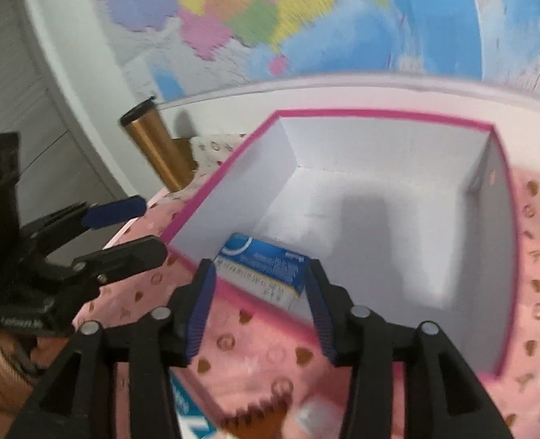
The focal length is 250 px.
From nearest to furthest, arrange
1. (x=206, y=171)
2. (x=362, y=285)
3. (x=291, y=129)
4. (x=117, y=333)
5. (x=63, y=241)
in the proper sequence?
1. (x=117, y=333)
2. (x=63, y=241)
3. (x=362, y=285)
4. (x=291, y=129)
5. (x=206, y=171)

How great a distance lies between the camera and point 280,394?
182 millimetres

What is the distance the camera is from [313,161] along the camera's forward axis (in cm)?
36.1

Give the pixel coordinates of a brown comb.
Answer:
(264,425)

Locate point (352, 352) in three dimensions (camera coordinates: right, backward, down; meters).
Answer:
(0.026, -0.065, 0.041)

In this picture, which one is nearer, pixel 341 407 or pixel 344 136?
pixel 341 407

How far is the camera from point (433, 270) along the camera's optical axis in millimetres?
206

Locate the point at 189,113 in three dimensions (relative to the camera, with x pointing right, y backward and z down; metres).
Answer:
(-0.180, -0.497, -0.236)

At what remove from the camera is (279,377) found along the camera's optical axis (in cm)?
19.5

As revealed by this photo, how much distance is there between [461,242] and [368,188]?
146mm

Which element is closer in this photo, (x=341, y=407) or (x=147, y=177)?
(x=341, y=407)

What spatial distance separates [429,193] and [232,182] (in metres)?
0.250

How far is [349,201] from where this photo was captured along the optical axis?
0.310 m

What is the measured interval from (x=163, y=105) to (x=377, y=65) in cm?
50.6

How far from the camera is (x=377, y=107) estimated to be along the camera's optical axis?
0.269 metres

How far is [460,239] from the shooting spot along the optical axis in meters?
0.212

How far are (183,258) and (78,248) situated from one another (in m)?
1.354

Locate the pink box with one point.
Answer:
(505,313)

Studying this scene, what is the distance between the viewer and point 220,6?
25.5 cm
